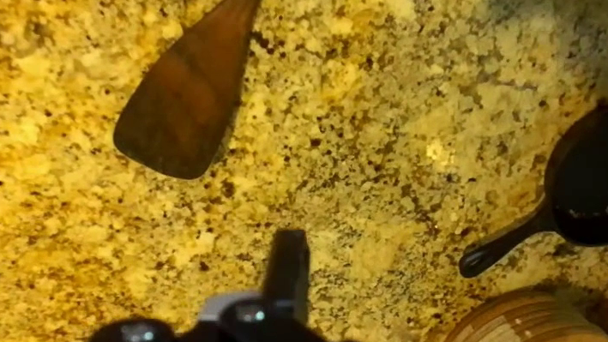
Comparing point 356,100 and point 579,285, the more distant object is point 579,285.
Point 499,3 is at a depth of 50 cm.
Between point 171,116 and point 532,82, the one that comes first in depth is point 171,116.
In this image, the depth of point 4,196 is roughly 49 cm.
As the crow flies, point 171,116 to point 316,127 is 12 cm.
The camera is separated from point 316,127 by 52 cm.
